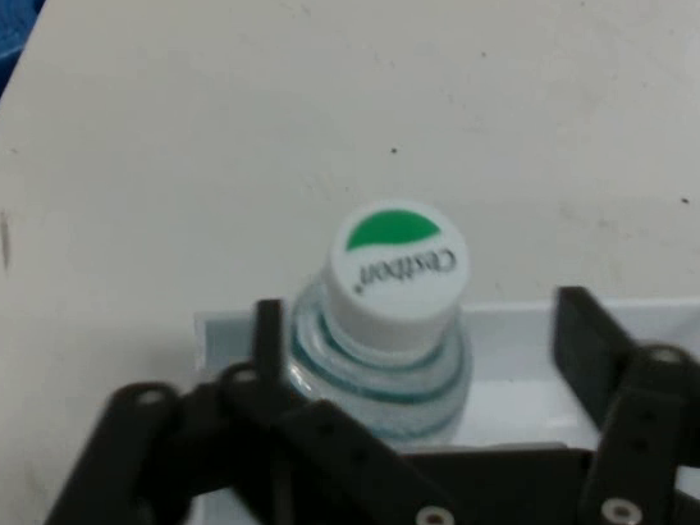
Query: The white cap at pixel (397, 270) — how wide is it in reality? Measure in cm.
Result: about 2.9cm
